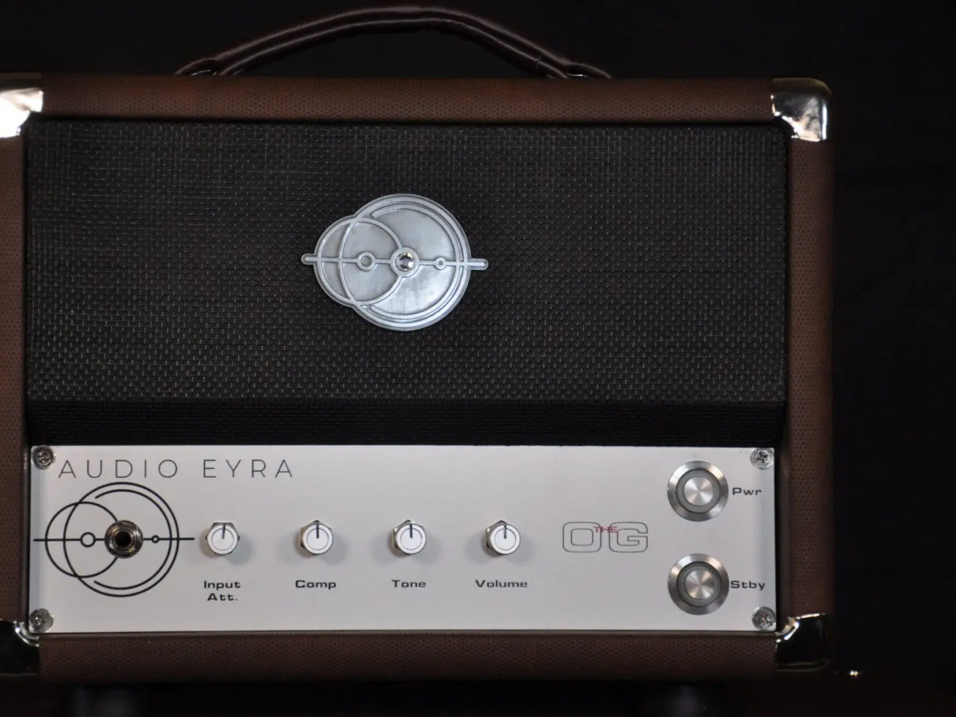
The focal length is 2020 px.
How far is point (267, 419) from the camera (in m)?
0.784
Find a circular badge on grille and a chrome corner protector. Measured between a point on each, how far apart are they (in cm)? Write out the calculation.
Circular badge on grille: at (396, 261), depth ≈ 78.5 cm
Chrome corner protector: at (4, 648), depth ≈ 77.8 cm
Difference across the image ≈ 21.2 cm
Depth difference = 78.5 - 77.8 = 0.7 cm
Total distance = √(difference across the image² + depth difference²) = √(21.2² + 0.7²) = 21.2 cm
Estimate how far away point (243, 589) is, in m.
0.786
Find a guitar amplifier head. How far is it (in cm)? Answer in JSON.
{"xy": [402, 379], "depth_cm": 78.1}
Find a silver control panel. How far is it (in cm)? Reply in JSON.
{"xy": [401, 538], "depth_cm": 78.5}
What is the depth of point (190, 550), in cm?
78.5
